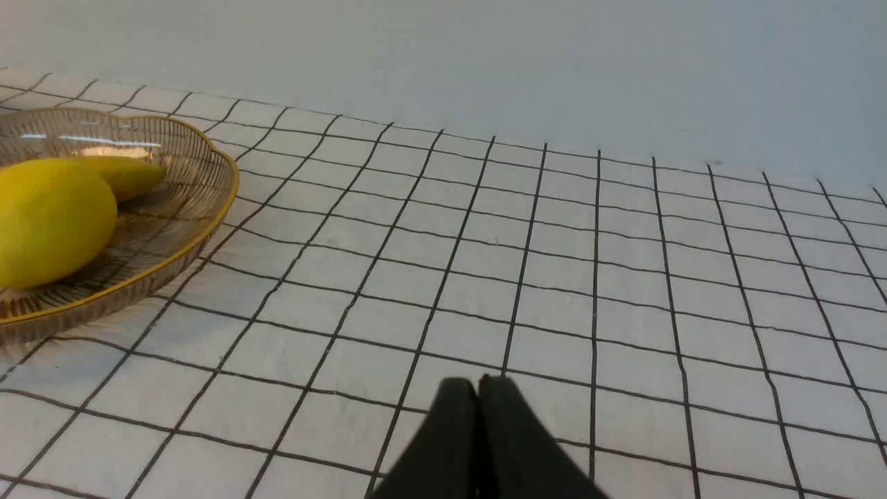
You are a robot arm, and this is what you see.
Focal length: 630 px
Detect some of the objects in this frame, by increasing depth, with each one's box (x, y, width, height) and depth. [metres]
1. yellow fruit: [0, 159, 117, 129]; 0.340 m
2. brown wicker basket: [0, 108, 238, 237]; 0.418 m
3. yellow fruit: [76, 156, 90, 46]; 0.419 m

